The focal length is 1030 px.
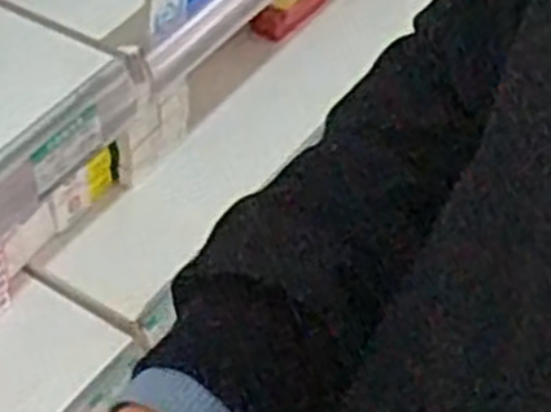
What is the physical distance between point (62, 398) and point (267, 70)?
1.548 ft

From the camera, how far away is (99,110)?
2.071 feet

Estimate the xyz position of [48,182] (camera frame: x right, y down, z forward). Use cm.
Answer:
(-13.6, -1.4, 60.7)

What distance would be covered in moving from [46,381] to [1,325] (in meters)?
0.067

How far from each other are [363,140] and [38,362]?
50.4cm

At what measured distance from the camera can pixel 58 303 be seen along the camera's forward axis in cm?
87.7

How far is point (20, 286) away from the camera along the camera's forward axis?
886mm

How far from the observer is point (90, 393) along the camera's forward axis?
82.1 centimetres

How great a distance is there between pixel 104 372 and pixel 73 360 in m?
0.028

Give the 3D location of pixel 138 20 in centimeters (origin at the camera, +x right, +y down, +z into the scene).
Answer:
(-9.3, -12.6, 69.2)

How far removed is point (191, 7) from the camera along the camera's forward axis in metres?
0.684

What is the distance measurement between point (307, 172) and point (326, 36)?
0.800m

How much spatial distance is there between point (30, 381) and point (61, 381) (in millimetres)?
25

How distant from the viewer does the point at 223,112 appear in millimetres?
1065

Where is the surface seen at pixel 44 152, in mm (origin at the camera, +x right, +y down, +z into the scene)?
(-135, -32, 595)

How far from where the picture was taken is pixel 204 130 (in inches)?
40.75

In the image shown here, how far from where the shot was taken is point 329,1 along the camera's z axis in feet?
4.009

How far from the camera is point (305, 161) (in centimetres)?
42.5
